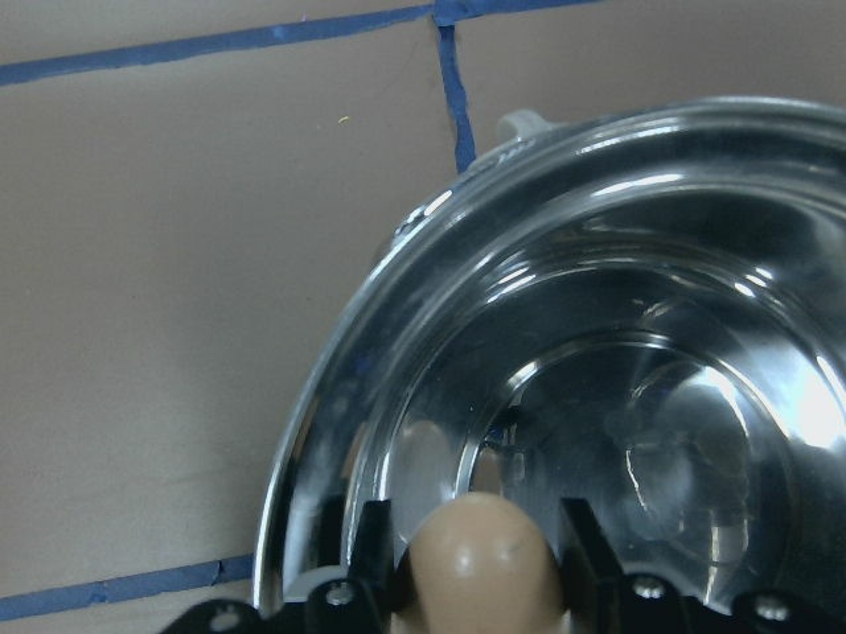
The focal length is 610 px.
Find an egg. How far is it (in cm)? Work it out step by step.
Position in the image: (483, 568)
Edge pixels: (409, 563), (555, 563)
Size in the image = 555 - 409 = 146 px
True size ≈ 3.3 cm
Distance from the camera = focal length × true size / size in the image = 610 × 3.3 / 146 = 13.8 cm
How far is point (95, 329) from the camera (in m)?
0.272
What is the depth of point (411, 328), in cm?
16.6
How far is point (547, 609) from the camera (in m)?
0.132
